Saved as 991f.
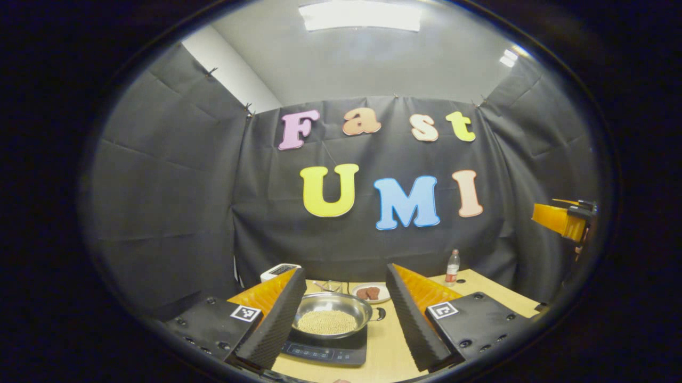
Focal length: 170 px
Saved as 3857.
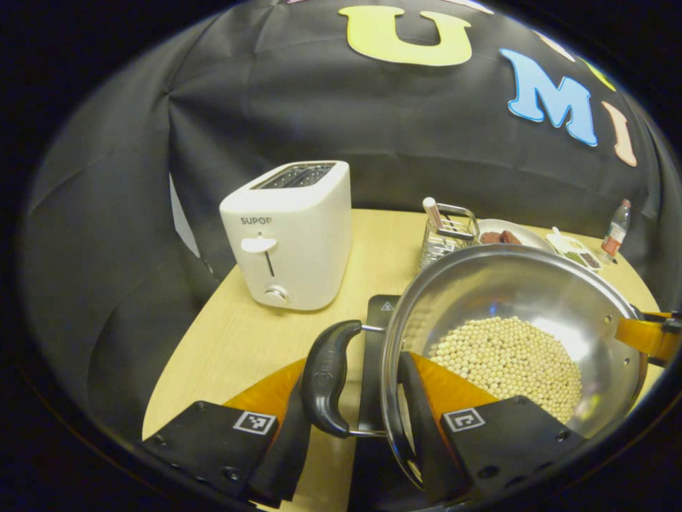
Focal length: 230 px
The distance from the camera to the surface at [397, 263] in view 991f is 82.6 centimetres.
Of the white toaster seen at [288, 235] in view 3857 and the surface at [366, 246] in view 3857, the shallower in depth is the white toaster seen at [288, 235] in view 3857.
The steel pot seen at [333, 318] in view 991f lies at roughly 43.3 centimetres from the camera.
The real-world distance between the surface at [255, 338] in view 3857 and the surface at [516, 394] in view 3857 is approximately 30.4 centimetres.
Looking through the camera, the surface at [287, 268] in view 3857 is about 24.8 centimetres away.
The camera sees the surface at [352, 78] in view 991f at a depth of 207.2 centimetres.
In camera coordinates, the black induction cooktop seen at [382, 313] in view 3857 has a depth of 23.6 centimetres.
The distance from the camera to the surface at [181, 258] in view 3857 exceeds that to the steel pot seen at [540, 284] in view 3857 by 37.5 centimetres.
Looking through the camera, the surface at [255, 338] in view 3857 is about 26.5 centimetres away.
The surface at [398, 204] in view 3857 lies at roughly 53.4 centimetres from the camera.
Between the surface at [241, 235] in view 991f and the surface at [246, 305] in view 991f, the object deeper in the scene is the surface at [241, 235] in view 991f.
